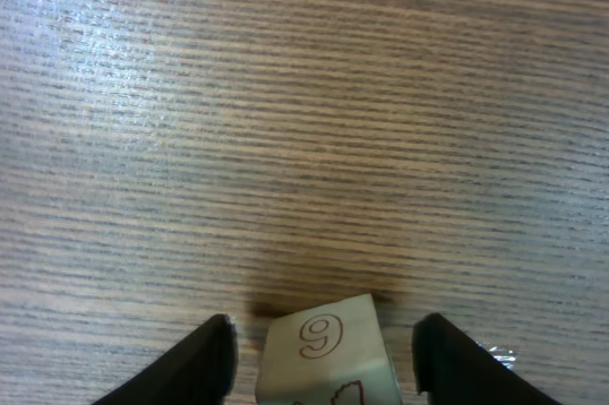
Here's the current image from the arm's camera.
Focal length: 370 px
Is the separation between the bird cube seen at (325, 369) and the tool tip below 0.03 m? yes
